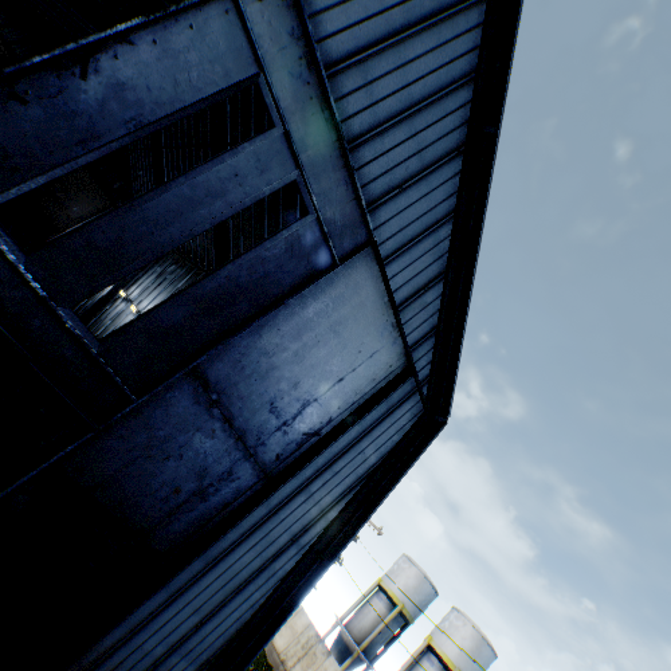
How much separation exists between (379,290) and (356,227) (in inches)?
65.9

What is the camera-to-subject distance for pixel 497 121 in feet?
31.3

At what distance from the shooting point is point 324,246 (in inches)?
324

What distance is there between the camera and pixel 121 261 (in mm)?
6288

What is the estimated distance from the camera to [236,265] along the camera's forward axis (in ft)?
24.0

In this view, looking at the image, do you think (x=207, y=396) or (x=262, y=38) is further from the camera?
(x=207, y=396)

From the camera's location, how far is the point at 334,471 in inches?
424

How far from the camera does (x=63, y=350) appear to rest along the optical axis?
624cm

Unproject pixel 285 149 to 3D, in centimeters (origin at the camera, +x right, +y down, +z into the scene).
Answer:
(-85, -312, 716)

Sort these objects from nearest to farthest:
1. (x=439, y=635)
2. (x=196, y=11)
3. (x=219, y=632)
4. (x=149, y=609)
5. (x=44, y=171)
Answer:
(x=44, y=171) → (x=196, y=11) → (x=149, y=609) → (x=219, y=632) → (x=439, y=635)

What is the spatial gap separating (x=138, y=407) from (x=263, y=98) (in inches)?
216

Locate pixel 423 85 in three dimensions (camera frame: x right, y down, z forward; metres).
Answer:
(1.73, -4.95, 8.51)

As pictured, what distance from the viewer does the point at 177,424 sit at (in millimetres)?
7853

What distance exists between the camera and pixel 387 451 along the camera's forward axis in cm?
1170

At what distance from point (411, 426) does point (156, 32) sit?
10.1 m

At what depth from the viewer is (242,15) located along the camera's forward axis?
611 cm

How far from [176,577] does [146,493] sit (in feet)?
7.94

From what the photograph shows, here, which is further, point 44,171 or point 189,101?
point 189,101

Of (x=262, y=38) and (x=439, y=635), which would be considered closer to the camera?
(x=262, y=38)

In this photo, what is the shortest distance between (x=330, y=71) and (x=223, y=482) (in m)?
8.05

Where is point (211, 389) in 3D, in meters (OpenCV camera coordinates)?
(-2.34, 1.02, 8.01)

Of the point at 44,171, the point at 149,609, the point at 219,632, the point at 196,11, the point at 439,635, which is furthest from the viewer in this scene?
the point at 439,635

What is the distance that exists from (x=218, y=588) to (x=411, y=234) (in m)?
9.16
